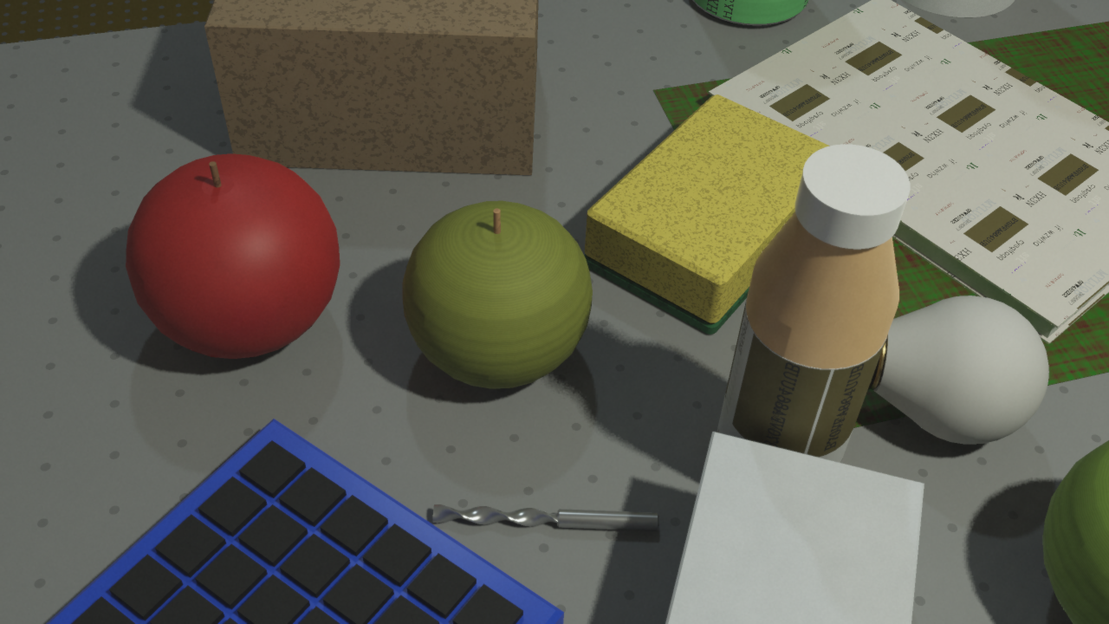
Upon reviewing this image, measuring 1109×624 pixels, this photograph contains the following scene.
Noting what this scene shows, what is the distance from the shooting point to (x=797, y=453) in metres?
0.384

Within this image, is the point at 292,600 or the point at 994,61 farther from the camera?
the point at 994,61

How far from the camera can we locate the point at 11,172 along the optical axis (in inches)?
20.99

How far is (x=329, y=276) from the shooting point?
1.459 ft

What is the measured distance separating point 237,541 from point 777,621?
0.586 feet

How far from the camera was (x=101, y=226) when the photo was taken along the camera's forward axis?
51.2 cm

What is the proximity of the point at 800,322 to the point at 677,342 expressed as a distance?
129 mm

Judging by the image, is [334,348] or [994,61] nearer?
[334,348]

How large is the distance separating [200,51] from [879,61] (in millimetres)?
341

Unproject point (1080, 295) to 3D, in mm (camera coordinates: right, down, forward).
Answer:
(216, -7, 486)

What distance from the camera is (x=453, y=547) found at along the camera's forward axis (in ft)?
1.299

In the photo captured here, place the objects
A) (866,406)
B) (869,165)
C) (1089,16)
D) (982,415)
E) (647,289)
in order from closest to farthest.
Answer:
(869,165), (982,415), (866,406), (647,289), (1089,16)

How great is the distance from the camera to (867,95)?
57.1 cm

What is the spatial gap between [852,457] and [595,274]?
13.1 cm

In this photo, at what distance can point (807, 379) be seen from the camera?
1.200ft

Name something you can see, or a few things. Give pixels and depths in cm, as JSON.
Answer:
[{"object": "bottle", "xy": [820, 307], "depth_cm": 34.7}, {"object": "sponge", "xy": [700, 211], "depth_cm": 48.2}]

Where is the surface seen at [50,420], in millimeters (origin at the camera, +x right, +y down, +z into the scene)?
(-189, 41, 443)

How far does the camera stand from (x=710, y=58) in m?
0.606
